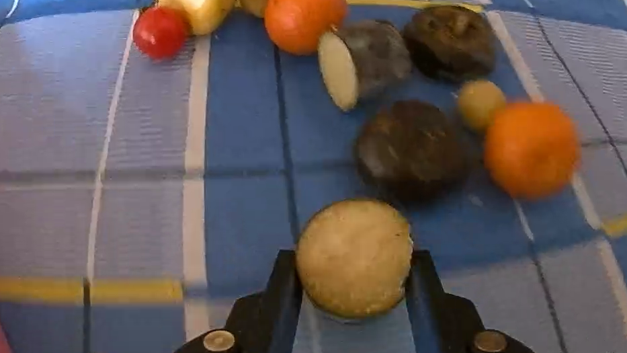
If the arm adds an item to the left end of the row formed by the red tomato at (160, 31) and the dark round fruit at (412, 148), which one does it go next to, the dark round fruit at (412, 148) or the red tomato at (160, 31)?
the red tomato

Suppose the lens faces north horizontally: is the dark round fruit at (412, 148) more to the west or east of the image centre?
east

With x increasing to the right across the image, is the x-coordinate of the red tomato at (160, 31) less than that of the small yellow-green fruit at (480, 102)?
yes

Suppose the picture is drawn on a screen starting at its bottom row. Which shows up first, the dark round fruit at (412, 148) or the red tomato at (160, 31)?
the dark round fruit

